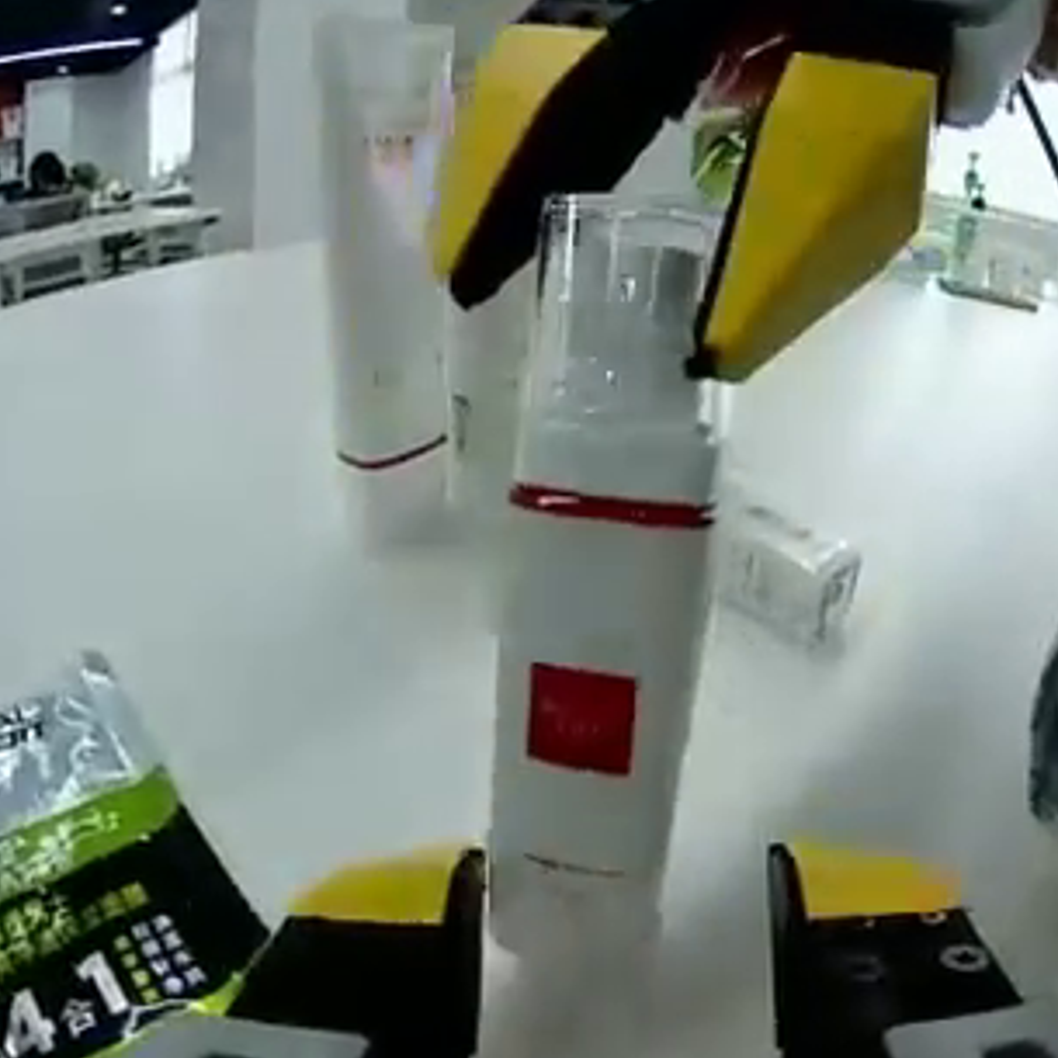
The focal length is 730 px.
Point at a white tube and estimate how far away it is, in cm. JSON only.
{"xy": [383, 71], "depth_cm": 19.3}
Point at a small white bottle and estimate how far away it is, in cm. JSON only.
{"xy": [615, 501], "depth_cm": 9.1}
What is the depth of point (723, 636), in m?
0.226
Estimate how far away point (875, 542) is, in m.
0.285
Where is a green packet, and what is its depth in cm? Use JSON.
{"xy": [88, 910], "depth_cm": 11.1}
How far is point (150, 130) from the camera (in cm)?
404.7
